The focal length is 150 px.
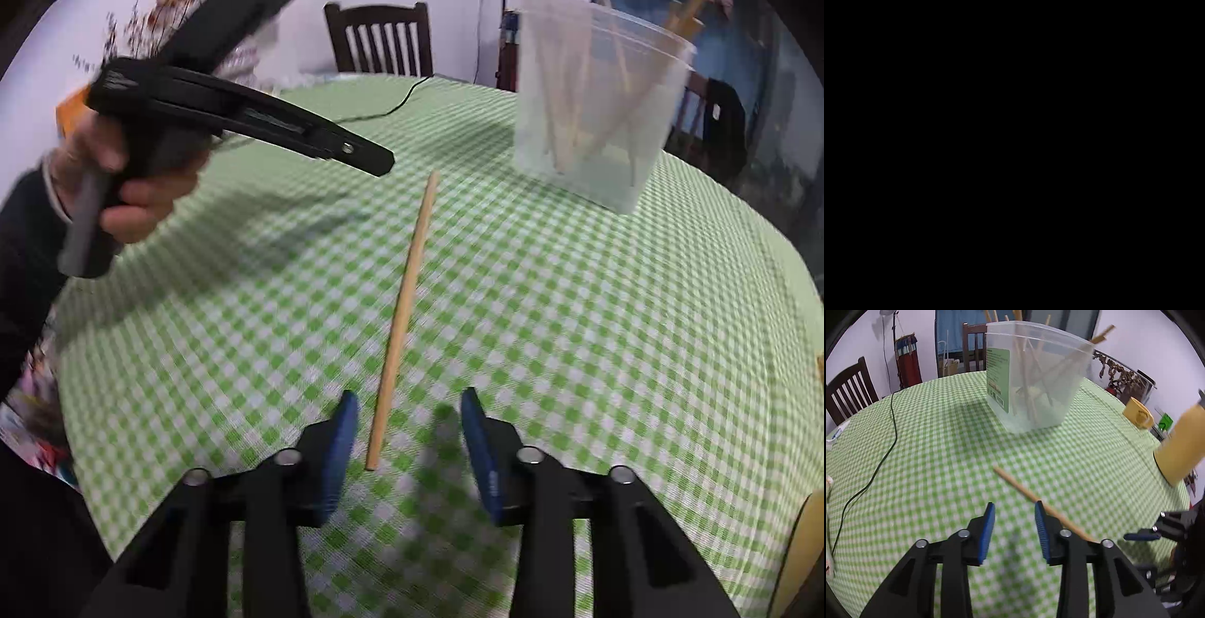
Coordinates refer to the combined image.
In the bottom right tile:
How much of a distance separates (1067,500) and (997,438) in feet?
0.46

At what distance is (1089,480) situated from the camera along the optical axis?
20.4 cm

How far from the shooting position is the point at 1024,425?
234 millimetres

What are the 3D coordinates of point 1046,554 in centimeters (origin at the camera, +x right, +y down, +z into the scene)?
(1.8, 4.7, 7.1)

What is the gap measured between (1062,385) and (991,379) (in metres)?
0.12

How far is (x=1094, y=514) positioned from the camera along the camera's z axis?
0.17 meters

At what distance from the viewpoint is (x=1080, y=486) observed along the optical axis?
0.20m

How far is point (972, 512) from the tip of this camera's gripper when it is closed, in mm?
56

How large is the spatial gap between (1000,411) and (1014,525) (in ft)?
0.61

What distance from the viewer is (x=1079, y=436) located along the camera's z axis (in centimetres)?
26.1

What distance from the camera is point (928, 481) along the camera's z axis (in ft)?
0.56

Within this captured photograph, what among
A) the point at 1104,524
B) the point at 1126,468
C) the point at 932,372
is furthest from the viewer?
the point at 932,372

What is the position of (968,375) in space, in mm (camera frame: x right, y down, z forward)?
(-153, -320, 398)

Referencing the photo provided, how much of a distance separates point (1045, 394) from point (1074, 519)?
181 millimetres

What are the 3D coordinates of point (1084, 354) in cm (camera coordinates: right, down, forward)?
(10.3, -17.0, 14.3)

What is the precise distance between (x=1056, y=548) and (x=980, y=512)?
10.9 cm

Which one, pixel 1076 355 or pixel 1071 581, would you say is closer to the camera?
pixel 1071 581

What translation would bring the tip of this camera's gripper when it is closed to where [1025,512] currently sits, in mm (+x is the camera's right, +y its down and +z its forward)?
(13, 15, 34)

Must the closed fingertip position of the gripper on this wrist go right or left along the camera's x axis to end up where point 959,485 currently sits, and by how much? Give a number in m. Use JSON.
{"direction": "left", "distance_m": 0.068}

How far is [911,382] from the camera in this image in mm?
986

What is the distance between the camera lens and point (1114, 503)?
184mm

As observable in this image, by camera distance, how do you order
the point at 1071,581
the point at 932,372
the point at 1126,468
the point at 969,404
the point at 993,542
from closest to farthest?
the point at 1071,581, the point at 993,542, the point at 1126,468, the point at 969,404, the point at 932,372

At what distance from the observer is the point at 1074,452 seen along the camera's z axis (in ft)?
0.77

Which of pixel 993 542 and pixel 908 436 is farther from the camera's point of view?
pixel 908 436

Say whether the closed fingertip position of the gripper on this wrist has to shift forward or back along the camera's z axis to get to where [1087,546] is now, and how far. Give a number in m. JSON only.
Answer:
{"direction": "back", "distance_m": 0.063}

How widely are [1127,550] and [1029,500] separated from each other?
0.564 feet

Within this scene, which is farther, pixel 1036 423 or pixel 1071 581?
pixel 1036 423
